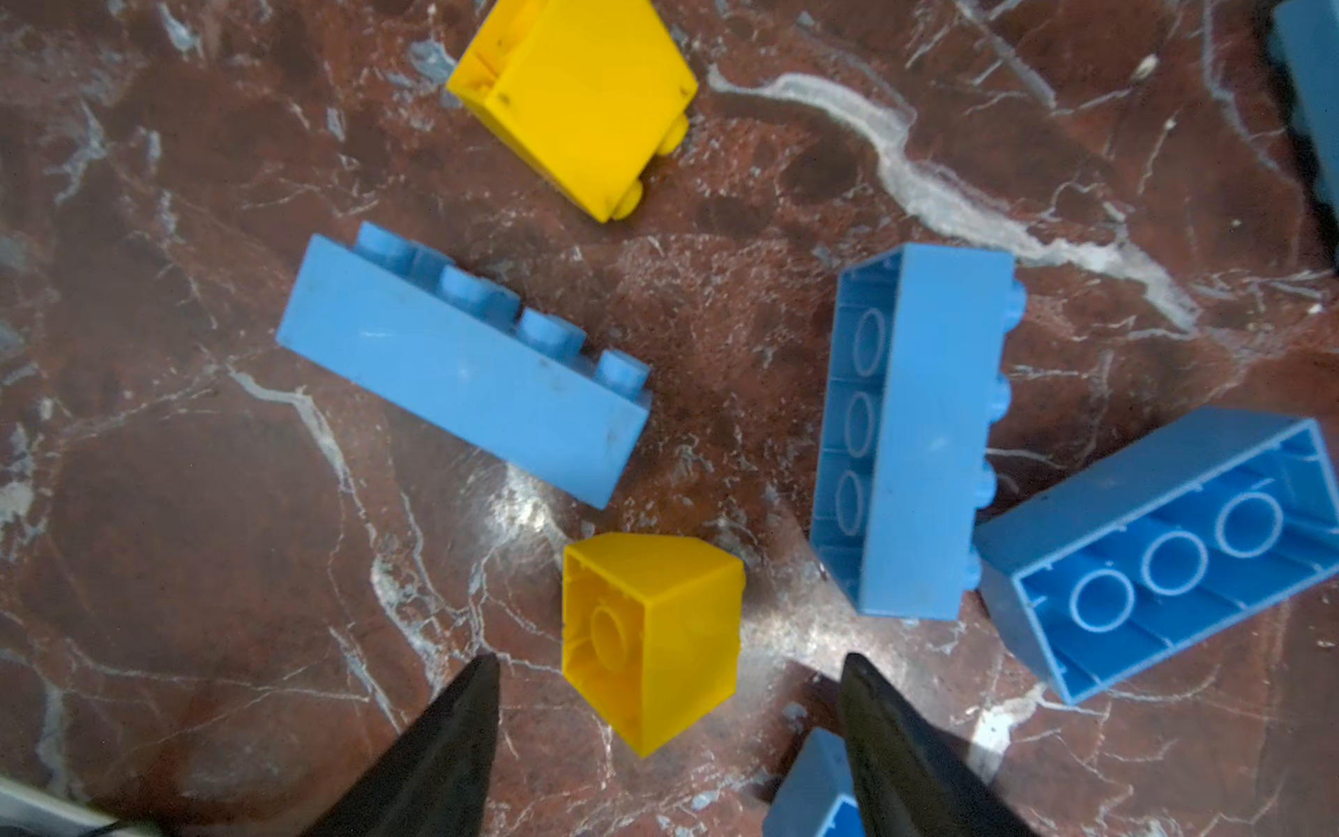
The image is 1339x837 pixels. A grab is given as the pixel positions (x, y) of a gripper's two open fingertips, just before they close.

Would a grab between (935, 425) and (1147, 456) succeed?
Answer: No

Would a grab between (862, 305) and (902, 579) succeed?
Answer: No

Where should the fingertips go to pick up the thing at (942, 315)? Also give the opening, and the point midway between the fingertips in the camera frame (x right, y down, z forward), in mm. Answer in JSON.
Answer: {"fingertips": [[738, 386], [1034, 446]], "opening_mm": 69, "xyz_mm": [50, 0, 106]}

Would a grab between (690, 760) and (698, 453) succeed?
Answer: Yes

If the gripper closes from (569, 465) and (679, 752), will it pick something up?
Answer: No

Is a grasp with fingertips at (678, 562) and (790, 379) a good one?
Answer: No

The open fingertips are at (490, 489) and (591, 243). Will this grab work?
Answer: Yes

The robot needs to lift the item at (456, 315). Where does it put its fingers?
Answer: [[471, 457], [558, 251]]

